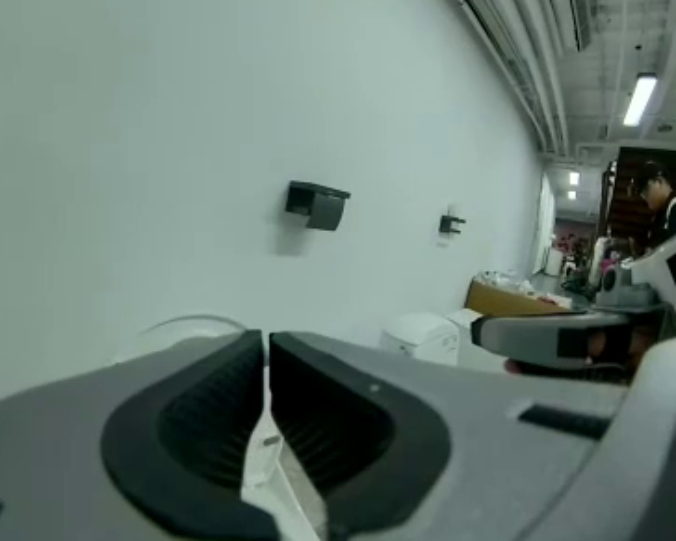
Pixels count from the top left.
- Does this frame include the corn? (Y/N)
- N
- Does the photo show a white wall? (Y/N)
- Y
